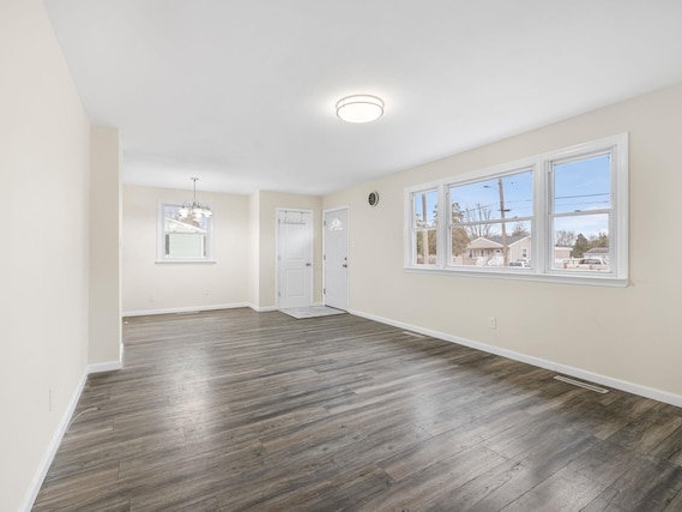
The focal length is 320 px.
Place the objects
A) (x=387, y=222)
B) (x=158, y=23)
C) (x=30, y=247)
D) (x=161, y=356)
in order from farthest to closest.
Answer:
(x=387, y=222)
(x=161, y=356)
(x=158, y=23)
(x=30, y=247)

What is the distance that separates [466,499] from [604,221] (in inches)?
110

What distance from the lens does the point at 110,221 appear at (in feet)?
10.8

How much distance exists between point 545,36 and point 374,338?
3.67m

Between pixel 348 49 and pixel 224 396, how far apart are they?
2812mm

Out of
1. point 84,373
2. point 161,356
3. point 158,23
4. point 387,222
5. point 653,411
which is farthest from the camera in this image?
point 387,222

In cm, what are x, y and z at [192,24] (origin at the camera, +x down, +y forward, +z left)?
(-136, 190, 87)

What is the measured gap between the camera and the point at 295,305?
7097mm

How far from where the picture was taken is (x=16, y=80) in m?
1.39

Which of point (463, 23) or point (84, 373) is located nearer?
point (463, 23)

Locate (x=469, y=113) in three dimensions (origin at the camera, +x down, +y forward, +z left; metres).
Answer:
(-1.35, 3.10, -1.22)

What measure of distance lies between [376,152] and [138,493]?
3995 millimetres

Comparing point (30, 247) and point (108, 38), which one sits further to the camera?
point (108, 38)

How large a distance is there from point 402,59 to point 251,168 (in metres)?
3.32

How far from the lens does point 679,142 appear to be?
2.59 m

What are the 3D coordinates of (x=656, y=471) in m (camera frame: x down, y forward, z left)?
(1.21, 1.84, -1.77)

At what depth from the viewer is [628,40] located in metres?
2.07

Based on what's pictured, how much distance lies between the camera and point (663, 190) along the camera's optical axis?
266cm

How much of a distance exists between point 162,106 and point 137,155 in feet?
5.88

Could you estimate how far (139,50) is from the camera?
2.14m

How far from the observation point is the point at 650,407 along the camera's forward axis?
2.58 metres

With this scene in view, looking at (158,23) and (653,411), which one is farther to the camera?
(653,411)

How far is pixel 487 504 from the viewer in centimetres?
159
